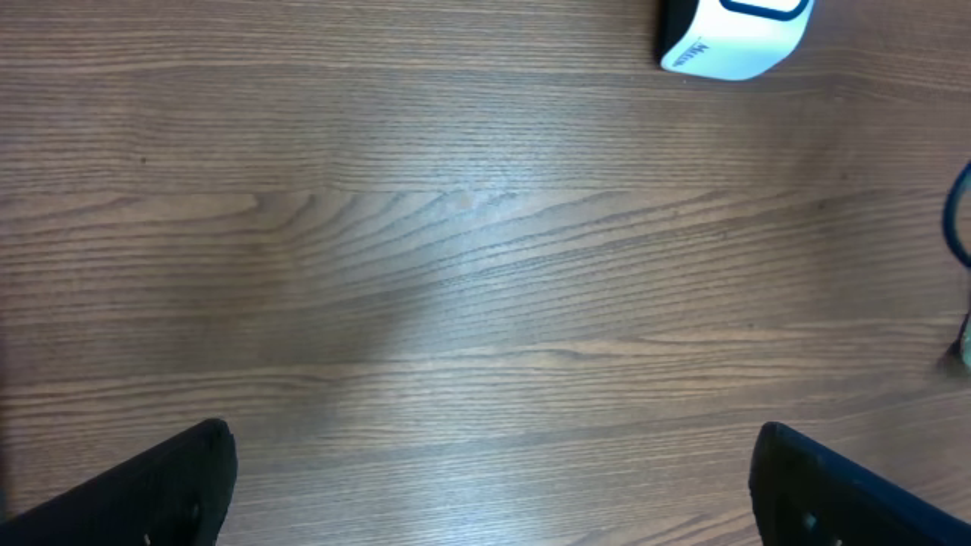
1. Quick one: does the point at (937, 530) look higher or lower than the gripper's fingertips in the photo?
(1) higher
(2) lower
2
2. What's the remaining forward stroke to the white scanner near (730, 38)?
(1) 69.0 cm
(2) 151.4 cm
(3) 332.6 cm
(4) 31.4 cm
4
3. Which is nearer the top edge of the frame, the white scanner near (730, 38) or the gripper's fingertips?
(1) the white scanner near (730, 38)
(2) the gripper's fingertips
1
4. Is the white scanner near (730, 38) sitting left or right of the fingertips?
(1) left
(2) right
2
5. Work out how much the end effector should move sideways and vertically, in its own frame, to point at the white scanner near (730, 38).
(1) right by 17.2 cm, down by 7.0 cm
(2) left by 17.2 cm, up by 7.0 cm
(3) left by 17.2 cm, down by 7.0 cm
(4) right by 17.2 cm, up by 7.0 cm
4
